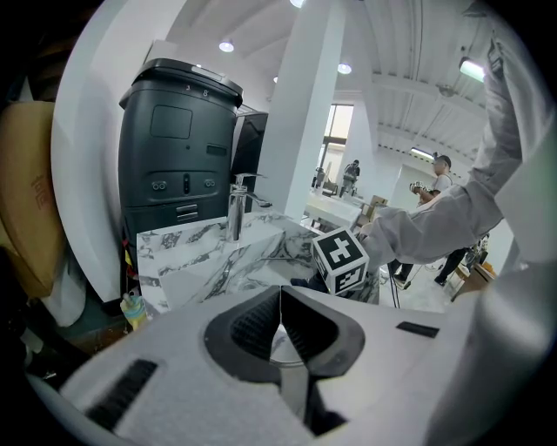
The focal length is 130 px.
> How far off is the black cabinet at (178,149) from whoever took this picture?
roughly 41.0cm
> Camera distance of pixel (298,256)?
roughly 47.1cm
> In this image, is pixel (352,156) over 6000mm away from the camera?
no
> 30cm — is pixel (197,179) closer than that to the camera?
no
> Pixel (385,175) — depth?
roughly 372.4cm
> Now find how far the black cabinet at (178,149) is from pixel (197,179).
roughly 15.3cm
